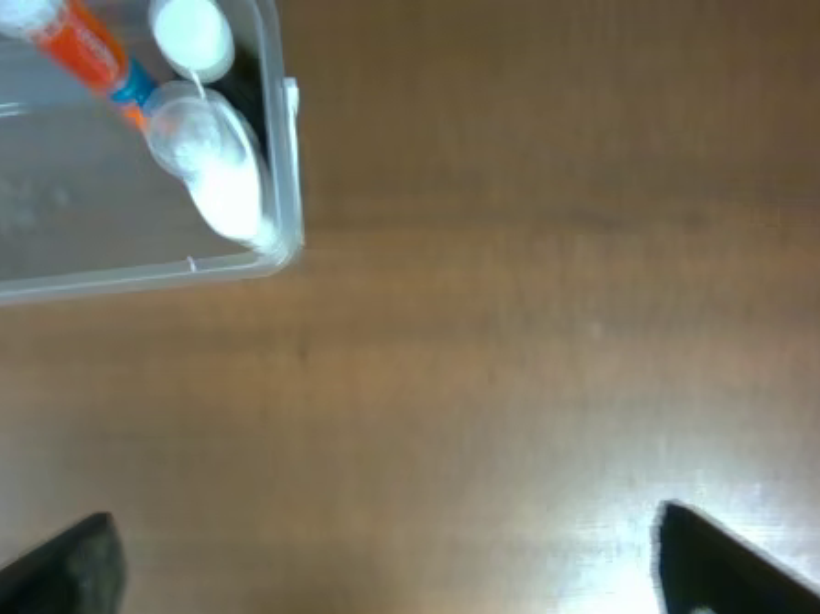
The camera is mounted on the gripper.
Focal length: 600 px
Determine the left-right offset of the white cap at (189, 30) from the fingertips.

7.4 cm to the left

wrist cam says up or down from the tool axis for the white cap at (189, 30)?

Up

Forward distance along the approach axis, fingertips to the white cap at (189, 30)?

20.1 cm

